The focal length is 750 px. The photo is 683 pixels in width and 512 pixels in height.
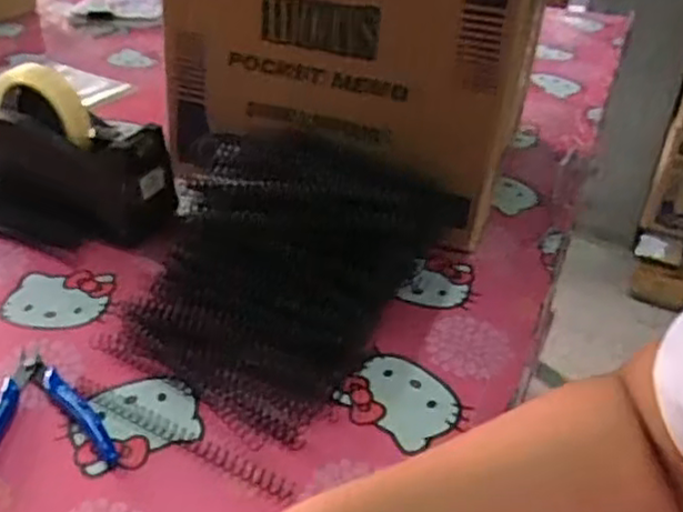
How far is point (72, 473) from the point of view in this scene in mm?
439

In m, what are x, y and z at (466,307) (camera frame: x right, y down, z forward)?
(0.098, 0.040, 0.606)

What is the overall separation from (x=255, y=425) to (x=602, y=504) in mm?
214

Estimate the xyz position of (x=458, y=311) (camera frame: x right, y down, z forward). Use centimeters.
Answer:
(9.0, 4.3, 59.9)

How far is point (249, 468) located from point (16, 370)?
181 mm

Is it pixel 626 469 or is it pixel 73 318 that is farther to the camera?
pixel 73 318

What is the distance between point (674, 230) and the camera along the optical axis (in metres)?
2.086

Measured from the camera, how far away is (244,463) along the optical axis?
1.490 ft

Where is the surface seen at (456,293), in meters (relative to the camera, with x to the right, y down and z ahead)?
(0.092, 0.030, 0.618)

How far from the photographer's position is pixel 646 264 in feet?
6.763

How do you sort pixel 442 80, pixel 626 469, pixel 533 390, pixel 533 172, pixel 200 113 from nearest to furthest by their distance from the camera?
pixel 626 469 < pixel 533 390 < pixel 442 80 < pixel 200 113 < pixel 533 172

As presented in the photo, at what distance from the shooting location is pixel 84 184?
0.638 m

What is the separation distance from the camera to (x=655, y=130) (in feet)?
6.549

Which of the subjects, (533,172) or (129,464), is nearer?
(129,464)

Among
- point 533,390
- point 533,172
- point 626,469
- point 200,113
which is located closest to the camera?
point 626,469

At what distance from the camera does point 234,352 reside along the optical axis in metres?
0.517

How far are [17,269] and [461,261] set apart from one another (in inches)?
14.65

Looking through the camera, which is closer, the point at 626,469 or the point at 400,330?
the point at 626,469

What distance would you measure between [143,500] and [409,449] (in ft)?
0.549

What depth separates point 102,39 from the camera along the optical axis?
1.117 metres

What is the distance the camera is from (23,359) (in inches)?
20.03

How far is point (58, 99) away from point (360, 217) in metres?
0.288

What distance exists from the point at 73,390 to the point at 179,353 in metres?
0.074
